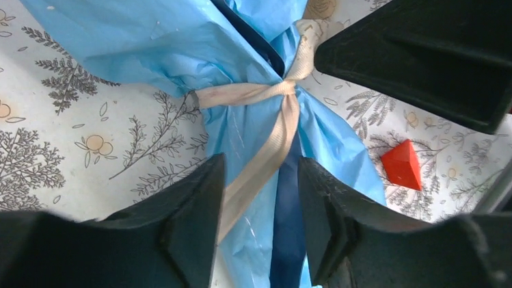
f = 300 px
A grasp on the red block requires a jaw opening of about 1.1 inches.
The cream ribbon seen at (243, 93) lies at a distance from the red block seen at (399, 159) of about 5.8 inches.
The depth of the cream ribbon is 6.0 inches.
